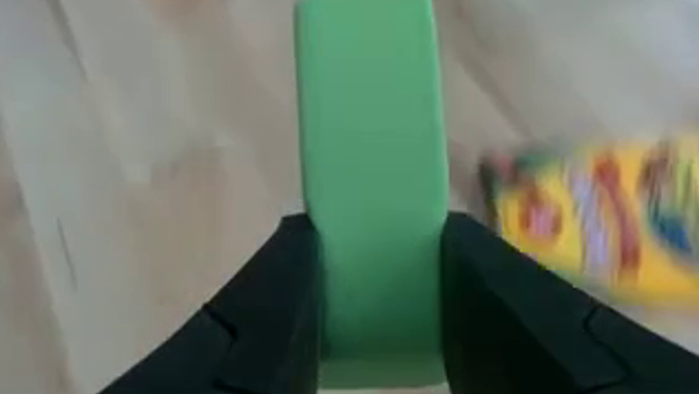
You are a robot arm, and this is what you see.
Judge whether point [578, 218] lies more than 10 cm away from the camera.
Yes.
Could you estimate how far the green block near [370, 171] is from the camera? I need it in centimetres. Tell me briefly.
Looks like 10.4 cm.
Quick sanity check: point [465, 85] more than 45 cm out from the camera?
No.
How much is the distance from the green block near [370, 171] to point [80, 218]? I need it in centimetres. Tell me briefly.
Straight line: 24.9 cm.
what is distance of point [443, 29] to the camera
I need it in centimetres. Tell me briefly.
About 36.9 cm.
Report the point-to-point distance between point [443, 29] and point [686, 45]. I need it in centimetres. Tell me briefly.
roughly 12.2 cm
